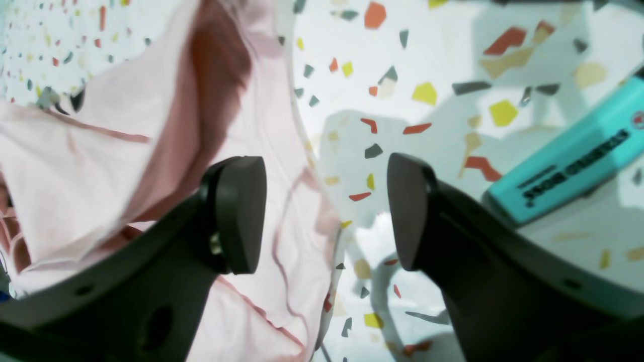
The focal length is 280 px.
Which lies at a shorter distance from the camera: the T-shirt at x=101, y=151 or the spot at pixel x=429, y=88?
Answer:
spot at pixel x=429, y=88
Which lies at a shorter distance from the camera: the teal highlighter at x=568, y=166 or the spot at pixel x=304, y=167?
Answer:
teal highlighter at x=568, y=166
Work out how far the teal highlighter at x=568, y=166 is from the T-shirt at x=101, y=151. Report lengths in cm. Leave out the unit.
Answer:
33.6
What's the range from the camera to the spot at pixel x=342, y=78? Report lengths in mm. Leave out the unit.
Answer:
161
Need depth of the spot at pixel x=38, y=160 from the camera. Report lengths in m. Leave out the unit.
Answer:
0.259
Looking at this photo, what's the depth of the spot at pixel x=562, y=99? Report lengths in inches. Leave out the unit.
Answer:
4.9
